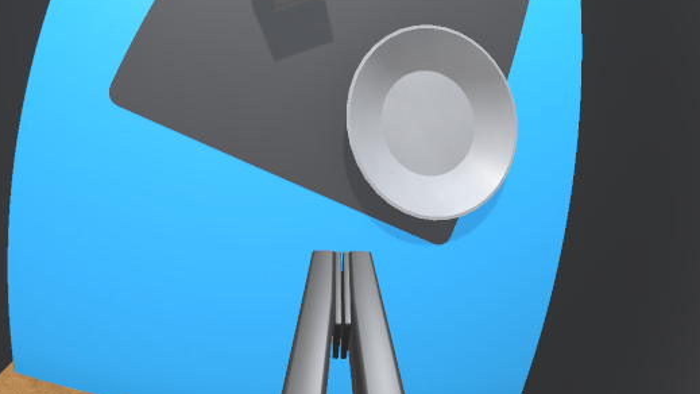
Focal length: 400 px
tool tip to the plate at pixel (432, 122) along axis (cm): 23.2
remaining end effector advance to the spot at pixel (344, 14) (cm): 27.2
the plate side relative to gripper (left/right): right
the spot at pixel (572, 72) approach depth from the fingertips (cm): 31.8
